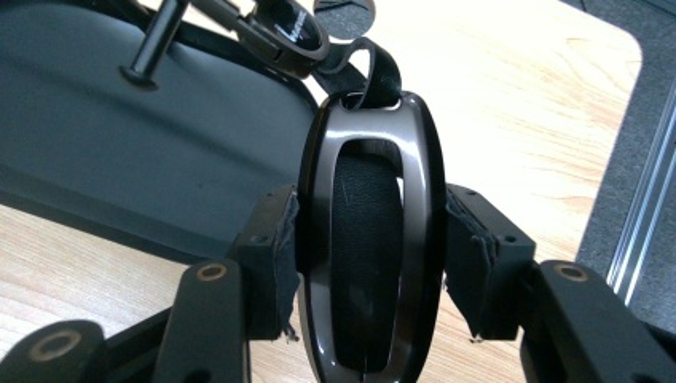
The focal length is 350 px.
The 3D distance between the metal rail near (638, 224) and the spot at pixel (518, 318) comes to 1192 millimeters.
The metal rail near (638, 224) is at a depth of 955 millimeters.
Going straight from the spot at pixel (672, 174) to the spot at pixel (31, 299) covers 1372 millimeters.
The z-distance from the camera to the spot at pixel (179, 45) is 258 millimeters.
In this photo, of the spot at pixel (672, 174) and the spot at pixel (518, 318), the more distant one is the spot at pixel (672, 174).
